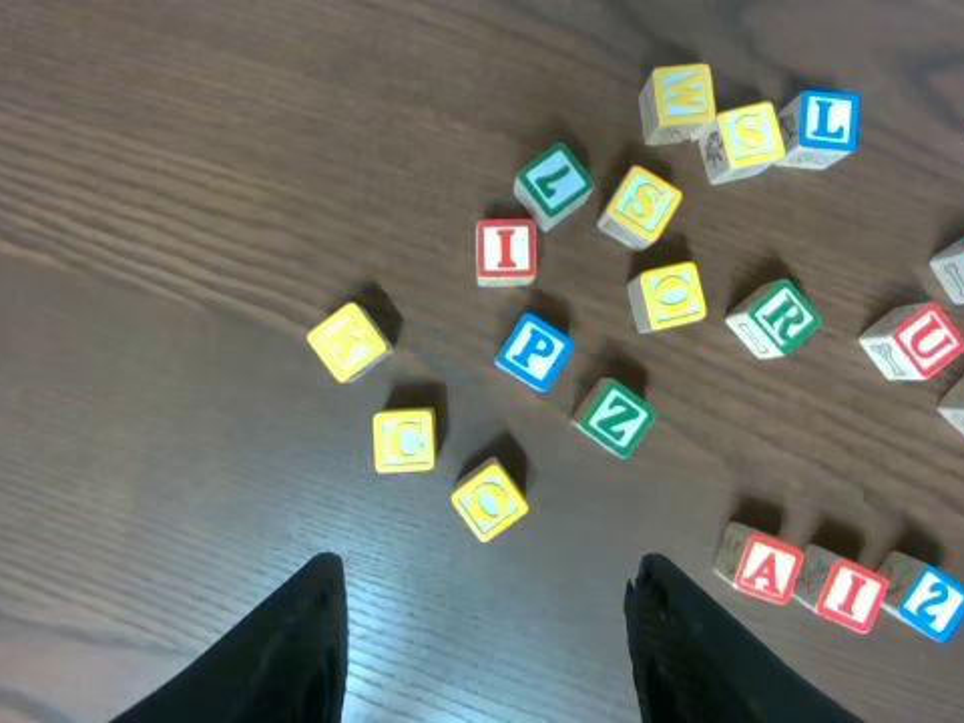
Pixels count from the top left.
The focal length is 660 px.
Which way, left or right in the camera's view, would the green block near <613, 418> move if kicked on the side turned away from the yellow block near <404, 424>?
left
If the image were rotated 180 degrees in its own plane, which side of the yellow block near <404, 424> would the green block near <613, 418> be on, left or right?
left
